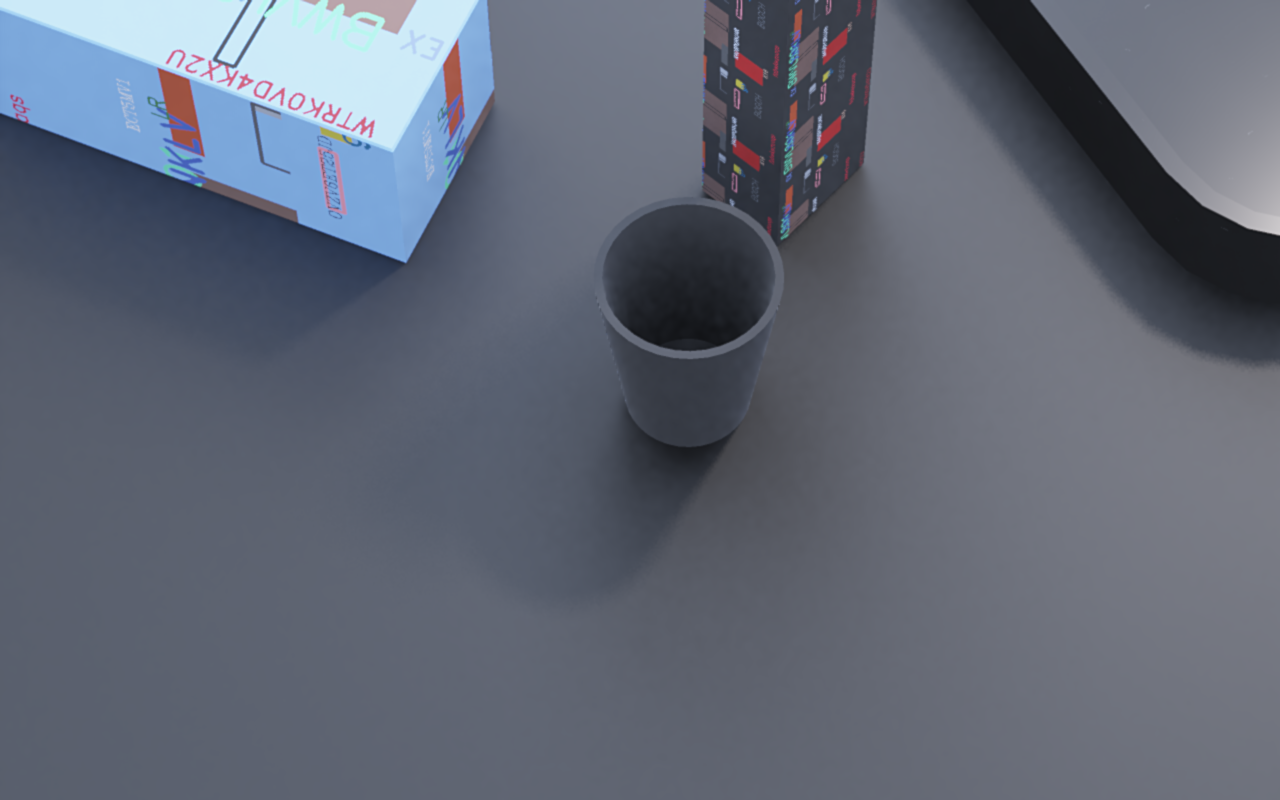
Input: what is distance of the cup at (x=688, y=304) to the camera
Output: It's 1.29 metres away.
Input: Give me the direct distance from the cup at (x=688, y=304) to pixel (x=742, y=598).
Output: Roughly 0.11 metres in a straight line.
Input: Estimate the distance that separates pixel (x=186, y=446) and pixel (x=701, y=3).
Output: Roughly 0.27 metres.
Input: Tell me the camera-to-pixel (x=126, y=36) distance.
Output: It's roughly 1.28 metres from the lens.
